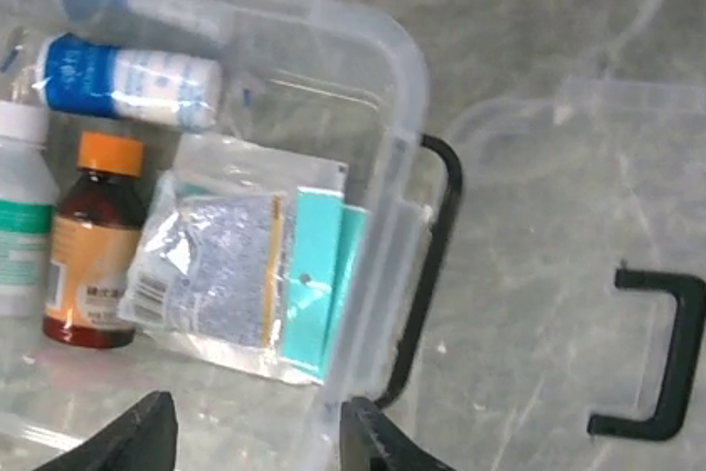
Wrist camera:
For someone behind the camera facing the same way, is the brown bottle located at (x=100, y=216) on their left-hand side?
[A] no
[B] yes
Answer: [B] yes
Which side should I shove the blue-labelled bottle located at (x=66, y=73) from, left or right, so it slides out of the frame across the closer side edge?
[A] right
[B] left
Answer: [A] right
